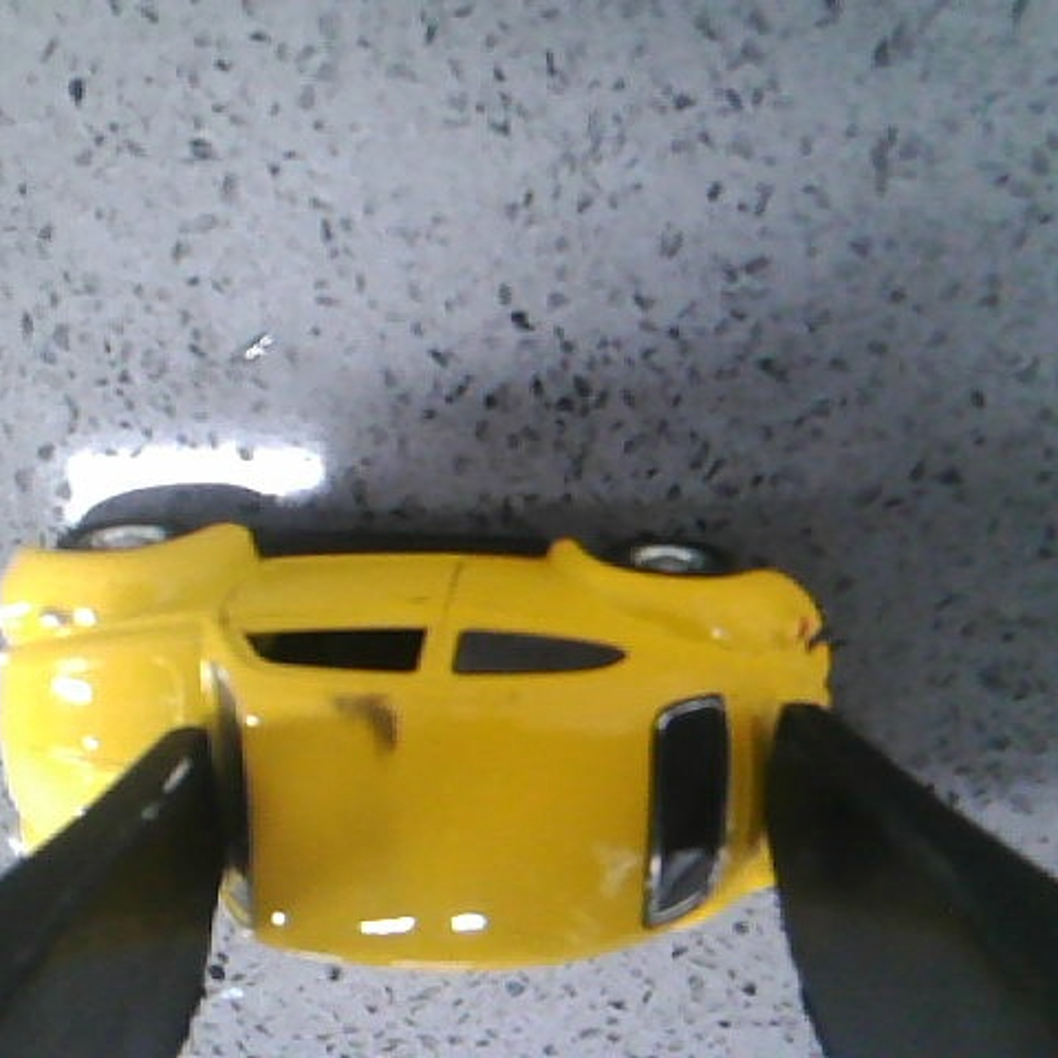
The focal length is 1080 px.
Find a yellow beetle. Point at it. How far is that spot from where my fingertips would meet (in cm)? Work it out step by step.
Where the fingertips would meet: pixel (515, 801), depth ≈ 11.7 cm
Yellow beetle: pixel (497, 754), depth ≈ 10.8 cm
Forward = object depth - fingertip depth = 10.8 - 11.7 = -0.9 cm
Right of the fingertips ≈ -0.2 cm
Down from the fingertips ≈ -0.7 cm
Distance = √(forward² + right² + down²) = √((-0.9)² + (-0.2)² + (-0.7)²) = 1.2 cm
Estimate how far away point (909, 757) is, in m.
0.15
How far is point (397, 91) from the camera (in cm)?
13.2
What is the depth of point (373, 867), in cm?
10.8
